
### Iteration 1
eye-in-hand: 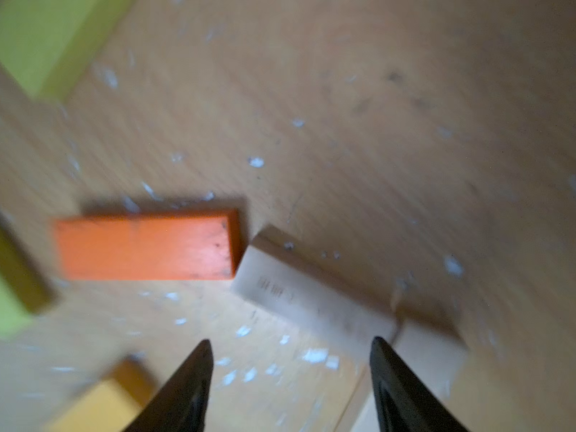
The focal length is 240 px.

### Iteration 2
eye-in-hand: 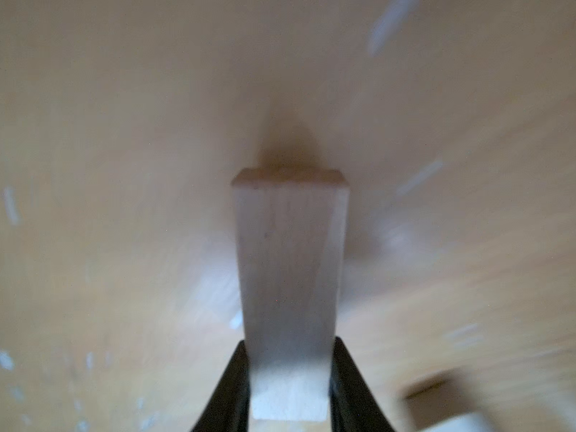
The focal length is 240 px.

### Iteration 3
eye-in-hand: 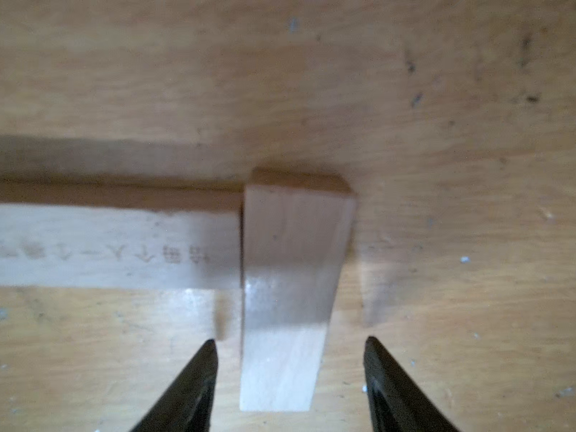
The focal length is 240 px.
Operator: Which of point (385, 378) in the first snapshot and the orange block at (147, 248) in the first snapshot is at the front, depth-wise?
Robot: point (385, 378) in the first snapshot
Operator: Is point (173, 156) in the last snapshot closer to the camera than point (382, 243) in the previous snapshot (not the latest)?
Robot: Yes
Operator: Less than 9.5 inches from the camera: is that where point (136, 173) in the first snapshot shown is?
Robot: Yes
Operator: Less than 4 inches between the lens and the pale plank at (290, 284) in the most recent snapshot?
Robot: Yes
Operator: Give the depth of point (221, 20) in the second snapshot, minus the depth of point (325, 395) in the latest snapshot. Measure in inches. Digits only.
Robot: -2.0
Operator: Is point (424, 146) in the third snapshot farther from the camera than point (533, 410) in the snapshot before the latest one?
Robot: No
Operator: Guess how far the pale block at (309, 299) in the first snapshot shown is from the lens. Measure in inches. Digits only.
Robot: 4.3
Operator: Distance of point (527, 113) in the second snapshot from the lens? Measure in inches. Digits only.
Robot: 3.0
